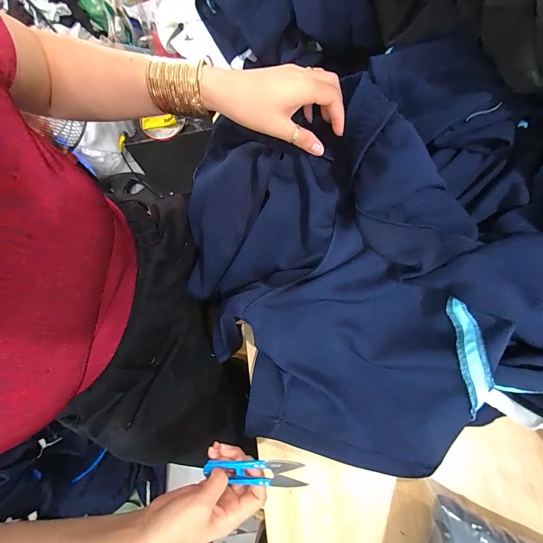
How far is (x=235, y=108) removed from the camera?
0.900 ft

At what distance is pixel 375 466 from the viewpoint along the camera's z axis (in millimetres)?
342

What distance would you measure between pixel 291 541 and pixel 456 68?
1.856 feet

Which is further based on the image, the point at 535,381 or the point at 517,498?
the point at 517,498

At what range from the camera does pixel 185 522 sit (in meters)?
0.268

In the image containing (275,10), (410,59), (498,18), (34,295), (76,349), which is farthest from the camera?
(275,10)

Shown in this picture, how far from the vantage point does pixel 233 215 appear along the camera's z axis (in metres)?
0.390

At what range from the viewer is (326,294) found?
1.091 ft

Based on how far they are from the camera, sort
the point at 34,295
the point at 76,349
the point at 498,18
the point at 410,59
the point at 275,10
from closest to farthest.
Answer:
the point at 34,295, the point at 76,349, the point at 498,18, the point at 410,59, the point at 275,10

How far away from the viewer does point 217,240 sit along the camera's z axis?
1.293 feet

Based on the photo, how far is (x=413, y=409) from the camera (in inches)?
13.25

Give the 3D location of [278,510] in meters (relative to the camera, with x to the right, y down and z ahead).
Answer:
(0.008, 0.290, 0.335)

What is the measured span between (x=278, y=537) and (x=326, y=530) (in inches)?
2.33

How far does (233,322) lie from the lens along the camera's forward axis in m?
0.399

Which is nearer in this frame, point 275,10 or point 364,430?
point 364,430

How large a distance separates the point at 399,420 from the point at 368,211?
0.847ft

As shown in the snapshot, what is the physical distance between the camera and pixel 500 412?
13.61 inches

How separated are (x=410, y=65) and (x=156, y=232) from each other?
1.241 ft

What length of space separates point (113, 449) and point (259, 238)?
0.368 metres

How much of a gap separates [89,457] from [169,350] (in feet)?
2.609

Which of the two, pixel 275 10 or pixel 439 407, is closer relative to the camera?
pixel 439 407

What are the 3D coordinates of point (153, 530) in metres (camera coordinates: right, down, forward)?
(-0.114, 0.250, 0.267)

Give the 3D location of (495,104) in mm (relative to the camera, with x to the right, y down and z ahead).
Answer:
(229, -170, 282)
